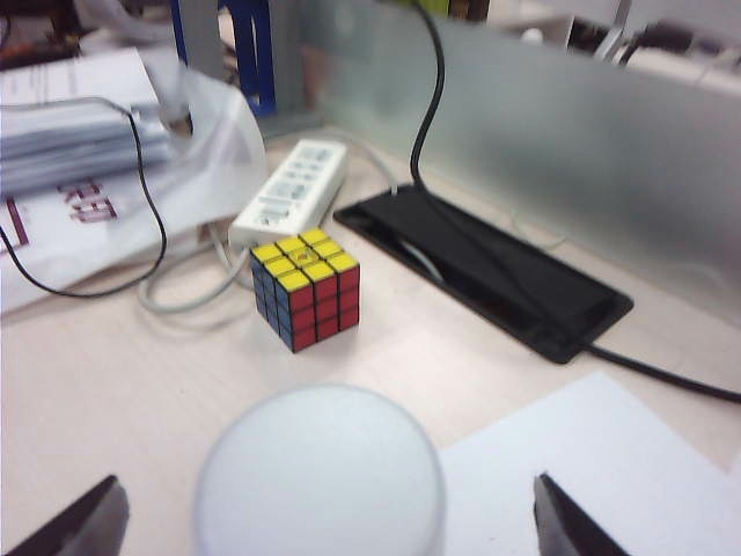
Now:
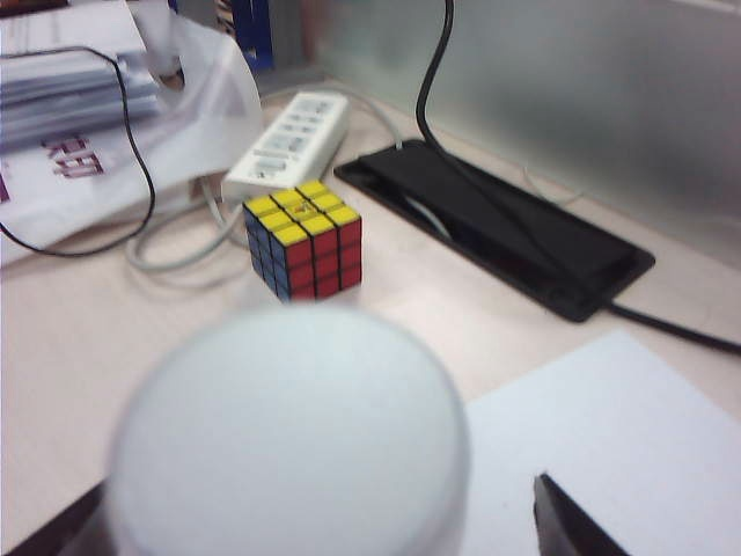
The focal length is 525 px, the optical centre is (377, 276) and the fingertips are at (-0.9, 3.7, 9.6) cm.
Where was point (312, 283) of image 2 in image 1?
[313, 325]
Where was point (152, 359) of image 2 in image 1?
[163, 397]
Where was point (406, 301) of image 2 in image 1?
[401, 342]
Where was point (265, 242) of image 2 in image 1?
[270, 287]
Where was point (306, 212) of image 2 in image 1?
[308, 259]
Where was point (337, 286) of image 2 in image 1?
[336, 328]
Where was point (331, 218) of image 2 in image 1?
[332, 265]
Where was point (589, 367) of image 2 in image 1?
[571, 407]
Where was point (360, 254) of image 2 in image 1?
[358, 297]
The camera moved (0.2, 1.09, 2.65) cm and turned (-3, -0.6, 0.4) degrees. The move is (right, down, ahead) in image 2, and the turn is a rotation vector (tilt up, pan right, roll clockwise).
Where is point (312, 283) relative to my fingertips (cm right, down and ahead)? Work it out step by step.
Same point in image 1: (313, 325)
Lens distortion: small
Without the rotation = (313, 325) rotated by (3, 0.6, -0.4) degrees = (319, 298)
Shift in y = 298 - 283 = 15 px
Pixels from centre = 298 - 276 = 22 px
Depth = (focal length * move down - pixels from centre * move ahead) / shift = (525 * 1.09 - 22 * 2.65) / 15 = (572.25 - 58.3) / 15 = 513.95 / 15 = 34.3 cm
Right of the camera = (x - centre x) * depth / focal length = (312 - 377) * 34.3 / 525 = -4.2 cm
Down from the camera = (y - centre y) * depth / focal length = (283 - 276) * 34.3 / 525 = 0.5 cm
Offset = (right, down, depth) - fingertips = (-4.2, 0.5, 34.3) - (-0.9, 3.7, 9.6) = (-3.3, -3.2, 24.7) cm
Between the fingers? no
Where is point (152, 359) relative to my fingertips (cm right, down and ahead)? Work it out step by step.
Same point in image 1: (163, 397)
Lens distortion: small
Without the rotation = (163, 397) rotated by (3, 0.6, -0.4) degrees = (172, 369)
Shift in x = 172 - 152 = 20 px
Pixels from centre = 172 - 377 = -205 px
Depth = (focal length * move right - pixels from centre * move ahead) / shift = (525 * 0.2 - (-205) * 2.65) / 20 = (105 - (-543.25)) / 20 = 648.25 / 20 = 32.4 cm
Right of the camera = (x - centre x) * depth / focal length = (152 - 377) * 32.4 / 525 = -13.9 cm
Down from the camera = (y - centre y) * depth / focal length = (359 - 276) * 32.4 / 525 = 5.1 cm
Offset = (right, down, depth) - fingertips = (-13.9, 5.1, 32.4) - (-0.9, 3.7, 9.6) = (-13.0, 1.4, 22.8) cm
Between the fingers? no
